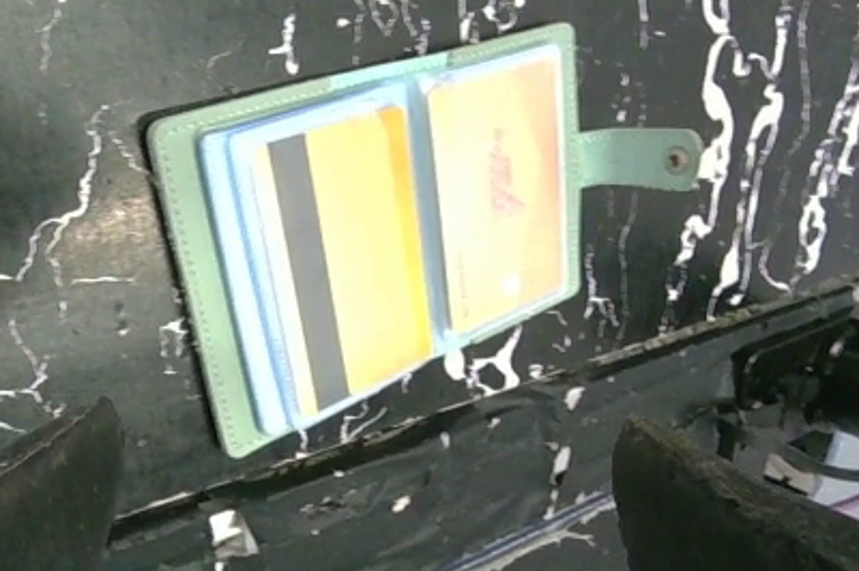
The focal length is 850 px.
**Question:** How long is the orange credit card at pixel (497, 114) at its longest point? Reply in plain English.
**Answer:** 8.8cm or so.

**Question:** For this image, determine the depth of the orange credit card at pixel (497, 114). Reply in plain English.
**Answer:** It's 27.8cm away.

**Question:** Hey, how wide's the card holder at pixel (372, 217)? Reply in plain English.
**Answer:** 9.8cm or so.

